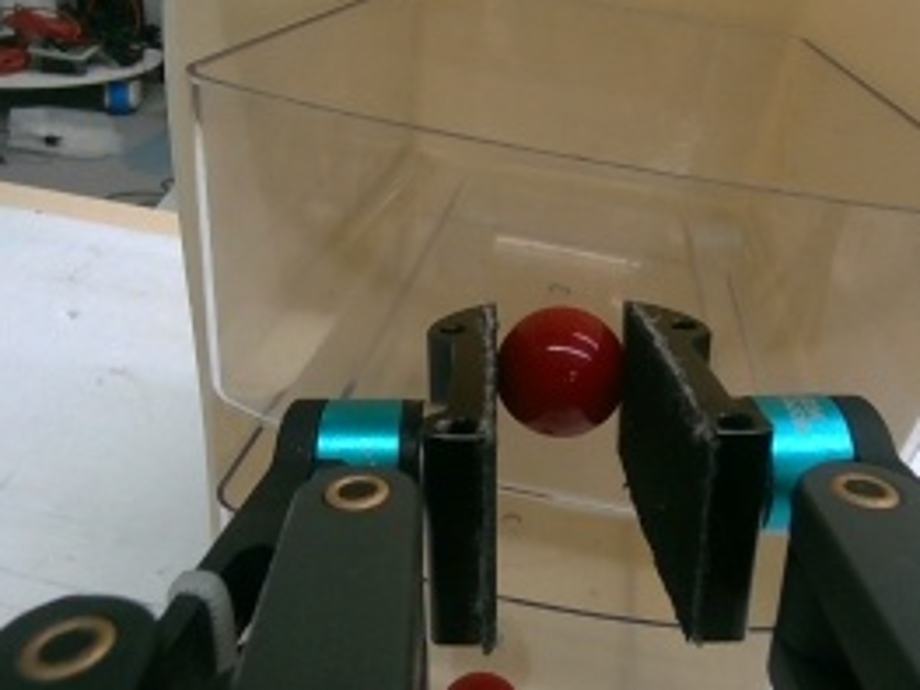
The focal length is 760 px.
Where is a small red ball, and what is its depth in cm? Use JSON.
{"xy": [561, 348], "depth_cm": 11.3}
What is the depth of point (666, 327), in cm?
10.5
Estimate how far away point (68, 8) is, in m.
2.843
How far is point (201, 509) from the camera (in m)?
0.252
